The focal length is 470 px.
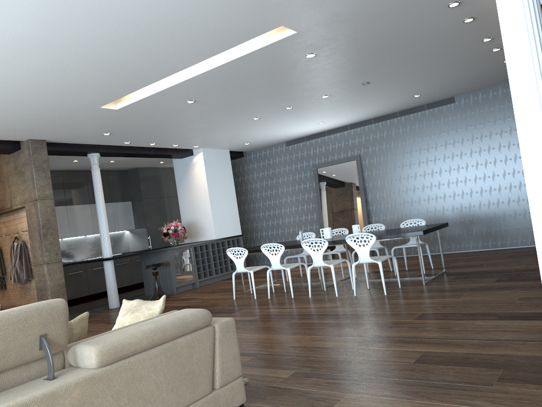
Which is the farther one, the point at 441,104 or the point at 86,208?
the point at 86,208

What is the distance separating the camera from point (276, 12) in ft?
13.8

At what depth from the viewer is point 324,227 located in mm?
10730

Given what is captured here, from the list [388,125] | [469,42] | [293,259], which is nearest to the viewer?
[469,42]

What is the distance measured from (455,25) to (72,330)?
491cm

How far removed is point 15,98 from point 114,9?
2.45m

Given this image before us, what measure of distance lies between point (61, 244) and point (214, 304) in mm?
5264

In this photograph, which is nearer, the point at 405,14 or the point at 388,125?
the point at 405,14

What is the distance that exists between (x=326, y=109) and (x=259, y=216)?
4.20 meters

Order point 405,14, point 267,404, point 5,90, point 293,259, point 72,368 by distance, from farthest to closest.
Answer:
1. point 293,259
2. point 5,90
3. point 405,14
4. point 267,404
5. point 72,368

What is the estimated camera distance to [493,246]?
8.80 m

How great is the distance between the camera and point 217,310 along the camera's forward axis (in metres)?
6.78

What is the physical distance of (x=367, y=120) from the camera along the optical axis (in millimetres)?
10112

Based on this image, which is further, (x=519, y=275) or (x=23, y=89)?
(x=519, y=275)

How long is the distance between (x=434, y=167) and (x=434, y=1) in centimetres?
527

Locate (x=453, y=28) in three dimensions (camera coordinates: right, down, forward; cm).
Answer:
(206, -198, 530)

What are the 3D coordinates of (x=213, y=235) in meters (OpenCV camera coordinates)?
(-1.28, 0.71, 10.47)

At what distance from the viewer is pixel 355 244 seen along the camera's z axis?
6.22m

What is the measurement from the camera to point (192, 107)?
7.00 m

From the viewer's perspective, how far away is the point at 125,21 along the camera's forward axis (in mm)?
3949

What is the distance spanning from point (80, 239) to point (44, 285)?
3.93 metres

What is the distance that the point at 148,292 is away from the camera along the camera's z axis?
9813 millimetres

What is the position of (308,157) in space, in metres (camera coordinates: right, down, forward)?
(0.89, -1.08, 11.02)
